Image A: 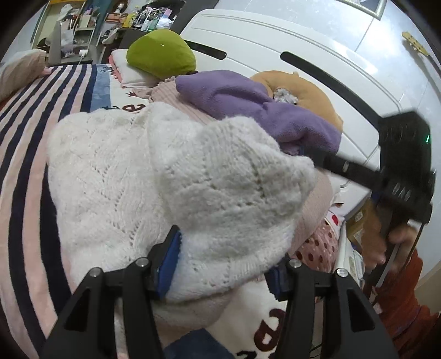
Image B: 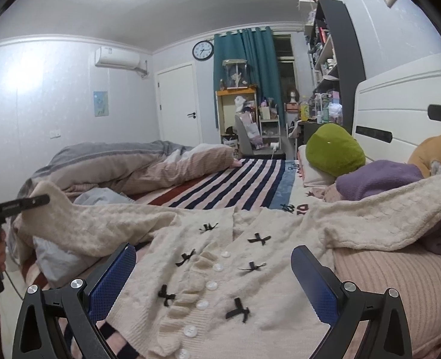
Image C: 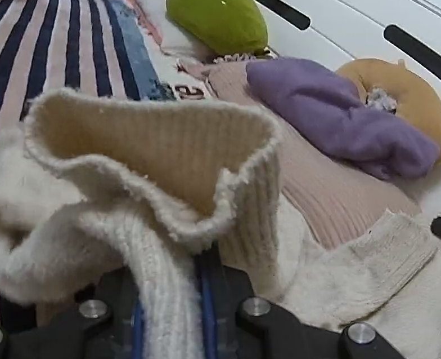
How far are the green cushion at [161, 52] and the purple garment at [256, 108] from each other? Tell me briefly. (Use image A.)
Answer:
approx 0.455 m
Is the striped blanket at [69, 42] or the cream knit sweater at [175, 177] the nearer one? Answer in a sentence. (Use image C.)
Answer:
The cream knit sweater sits closer.
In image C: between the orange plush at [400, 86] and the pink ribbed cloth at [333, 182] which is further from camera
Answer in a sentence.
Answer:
The orange plush, it's more distant.
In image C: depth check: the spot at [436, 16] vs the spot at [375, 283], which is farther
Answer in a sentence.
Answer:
The spot at [436, 16] is farther.
